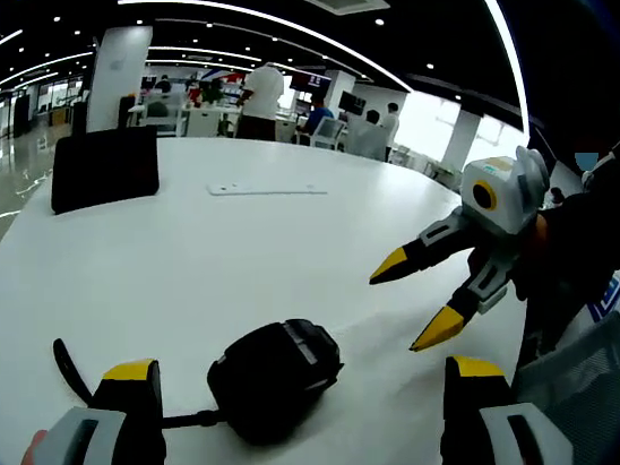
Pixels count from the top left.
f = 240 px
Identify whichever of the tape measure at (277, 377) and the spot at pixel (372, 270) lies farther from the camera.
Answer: The spot at pixel (372, 270)
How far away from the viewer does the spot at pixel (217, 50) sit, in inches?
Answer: 186.3 inches
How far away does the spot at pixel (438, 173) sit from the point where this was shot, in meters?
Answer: 4.863 meters
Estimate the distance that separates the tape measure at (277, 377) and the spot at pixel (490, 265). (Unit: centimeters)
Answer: 18.9 centimeters
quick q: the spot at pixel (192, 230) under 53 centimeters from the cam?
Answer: Yes
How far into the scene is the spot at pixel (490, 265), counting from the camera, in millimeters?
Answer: 165 millimeters
